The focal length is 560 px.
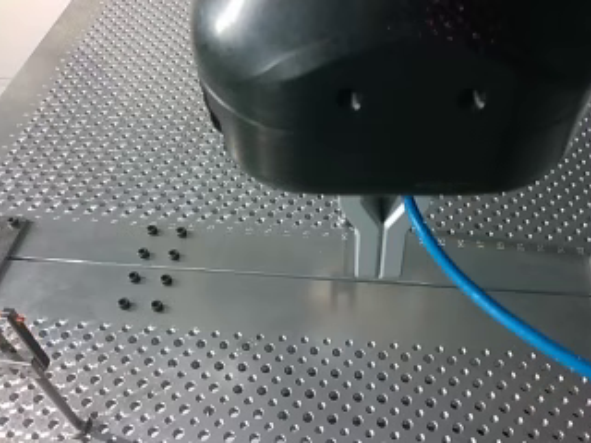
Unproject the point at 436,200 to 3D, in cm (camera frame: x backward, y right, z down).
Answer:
(-60.6, 15.5, -2.3)

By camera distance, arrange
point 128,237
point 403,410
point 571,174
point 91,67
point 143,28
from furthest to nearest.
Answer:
point 143,28
point 91,67
point 571,174
point 128,237
point 403,410

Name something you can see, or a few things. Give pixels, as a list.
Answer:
- blue cable (512,325)

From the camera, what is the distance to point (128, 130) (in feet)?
2.297

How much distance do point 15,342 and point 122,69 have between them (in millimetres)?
418

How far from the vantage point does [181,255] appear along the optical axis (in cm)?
56.7

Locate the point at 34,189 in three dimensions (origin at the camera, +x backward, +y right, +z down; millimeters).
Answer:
(-637, -283, -35)

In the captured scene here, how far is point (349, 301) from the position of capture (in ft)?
1.711

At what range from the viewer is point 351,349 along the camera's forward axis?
19.18 inches

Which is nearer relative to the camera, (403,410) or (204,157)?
(403,410)

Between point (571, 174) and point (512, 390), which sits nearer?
point (512, 390)

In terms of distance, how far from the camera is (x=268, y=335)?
1.647 ft

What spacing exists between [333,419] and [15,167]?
1.510ft

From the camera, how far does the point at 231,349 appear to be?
49.3cm

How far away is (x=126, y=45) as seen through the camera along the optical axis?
826 millimetres

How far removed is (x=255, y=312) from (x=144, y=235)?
15.2cm

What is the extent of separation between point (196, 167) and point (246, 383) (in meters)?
0.277

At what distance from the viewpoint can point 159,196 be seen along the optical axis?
0.623 m
